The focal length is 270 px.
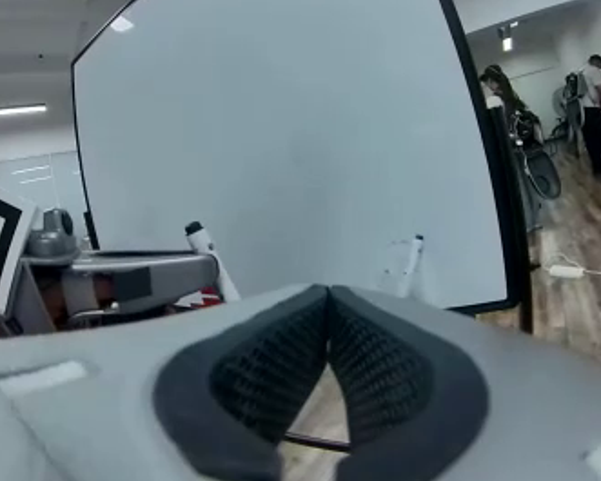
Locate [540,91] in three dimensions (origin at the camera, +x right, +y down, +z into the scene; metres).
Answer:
(3.179, -1.729, 2.430)

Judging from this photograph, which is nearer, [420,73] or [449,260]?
[420,73]

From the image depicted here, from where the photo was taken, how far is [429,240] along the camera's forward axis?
42.9 centimetres

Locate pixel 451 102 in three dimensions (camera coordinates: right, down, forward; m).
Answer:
(0.229, -0.196, 0.336)

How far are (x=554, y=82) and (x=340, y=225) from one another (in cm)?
410.6

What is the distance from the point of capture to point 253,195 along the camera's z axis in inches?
21.48

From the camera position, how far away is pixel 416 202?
417 millimetres

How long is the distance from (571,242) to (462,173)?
235.3 centimetres

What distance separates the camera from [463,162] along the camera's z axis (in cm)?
36.2

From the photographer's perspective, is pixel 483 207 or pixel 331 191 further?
pixel 331 191

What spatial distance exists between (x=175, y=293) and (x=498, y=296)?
47.4 cm

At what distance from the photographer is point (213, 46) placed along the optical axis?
469 mm

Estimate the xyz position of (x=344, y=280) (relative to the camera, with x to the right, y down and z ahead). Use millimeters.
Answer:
(80, 76, 524)

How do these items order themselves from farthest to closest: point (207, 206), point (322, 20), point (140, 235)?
point (140, 235), point (207, 206), point (322, 20)

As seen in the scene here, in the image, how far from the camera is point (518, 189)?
0.335 m

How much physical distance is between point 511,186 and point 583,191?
3541 mm

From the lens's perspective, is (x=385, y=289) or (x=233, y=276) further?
(x=233, y=276)

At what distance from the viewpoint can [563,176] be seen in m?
2.628

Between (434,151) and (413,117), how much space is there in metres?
0.065

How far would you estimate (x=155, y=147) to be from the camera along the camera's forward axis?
63.5 centimetres

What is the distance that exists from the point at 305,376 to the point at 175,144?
0.635 metres

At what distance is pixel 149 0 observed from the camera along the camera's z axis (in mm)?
503

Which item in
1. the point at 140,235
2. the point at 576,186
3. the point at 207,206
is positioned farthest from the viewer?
the point at 576,186
